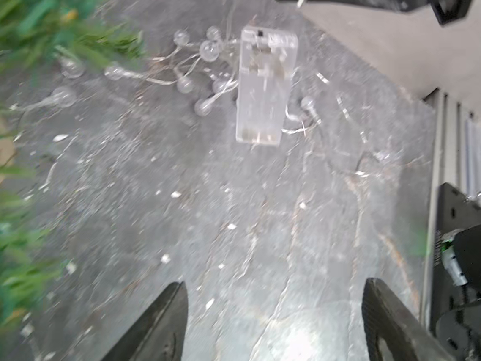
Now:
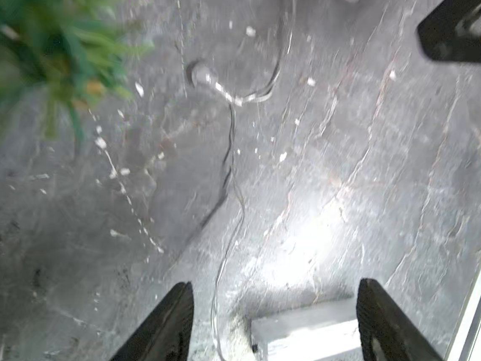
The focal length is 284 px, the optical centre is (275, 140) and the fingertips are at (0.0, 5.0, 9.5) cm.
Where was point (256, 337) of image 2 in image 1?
out of view
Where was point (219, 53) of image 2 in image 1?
[147, 218]
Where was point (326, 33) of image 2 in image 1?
[241, 183]
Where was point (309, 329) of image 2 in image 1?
out of view
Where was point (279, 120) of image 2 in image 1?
[204, 268]
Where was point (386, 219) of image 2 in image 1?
[316, 345]
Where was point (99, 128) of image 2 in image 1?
[27, 315]
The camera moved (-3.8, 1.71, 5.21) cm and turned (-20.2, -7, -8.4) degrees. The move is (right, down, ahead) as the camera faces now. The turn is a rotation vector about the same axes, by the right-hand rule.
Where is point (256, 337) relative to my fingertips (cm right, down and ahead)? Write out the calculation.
Match in image 1: out of view, so can't triangulate
Depth by eye: about 16.5 cm
Right of the camera: about -1.1 cm
Down from the camera: about 10.7 cm
From the fingertips = (right, down, depth) - fingertips = (-1.1, 10.7, 16.5) - (0.0, 5.0, 9.5) = (-1.1, 5.7, 7.0) cm
Between the fingers? no
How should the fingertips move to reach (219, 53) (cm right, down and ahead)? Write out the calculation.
Match in image 1: (147, 218)
Lens distortion: small, but non-square pixels can throw off triangulation
Depth by eye: about 19.7 cm
Right of the camera: about -3.9 cm
Down from the camera: about -5.6 cm
From the fingertips = (right, down, depth) - fingertips = (-3.9, -5.6, 19.7) - (0.0, 5.0, 9.5) = (-3.9, -10.6, 10.2) cm
Between the fingers? no
